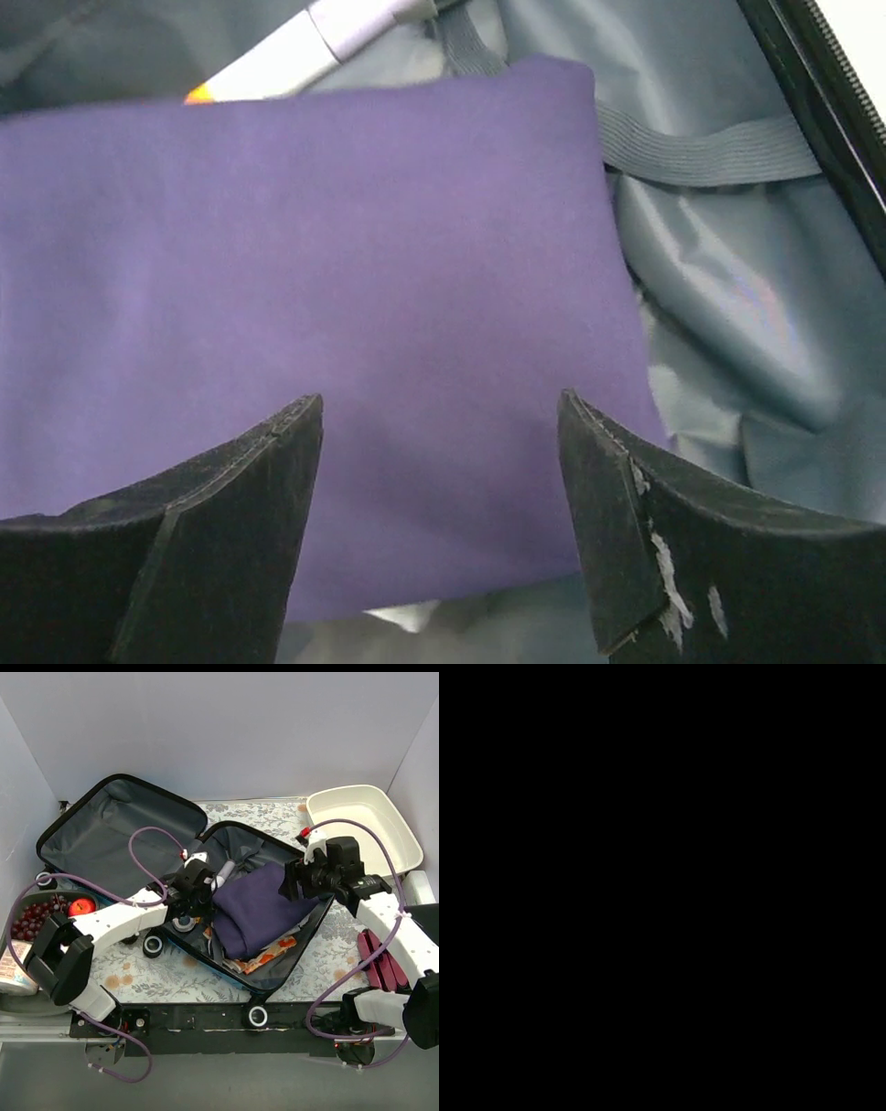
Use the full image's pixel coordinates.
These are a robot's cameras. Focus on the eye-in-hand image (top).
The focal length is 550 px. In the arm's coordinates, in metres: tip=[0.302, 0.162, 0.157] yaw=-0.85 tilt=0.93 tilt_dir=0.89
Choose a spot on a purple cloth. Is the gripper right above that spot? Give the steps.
Purple cloth: pixel (348, 249)
Spot straight below the gripper: (464, 398)
Gap right in the image ~ -0.042 m
Gap up in the image ~ 0.053 m
Image right, in the arm's axes = (cos(yaw), sin(yaw)) = (cos(-0.85), sin(-0.85)) = (0.660, -0.751)
Image up, in the arm's axes = (-sin(yaw), cos(yaw)) = (0.751, 0.660)
Move = gap right * image right + gap up * image up = -0.042 * (0.660, -0.751) + 0.053 * (0.751, 0.660) = (0.012, 0.067) m
Goal = tip + move = (0.302, 0.162) + (0.012, 0.067) = (0.314, 0.229) m
Distance to move = sqrt(0.012**2 + 0.067**2) = 0.068 m
Lined up (within 0.02 m)? 0.068 >= 0.02, so no
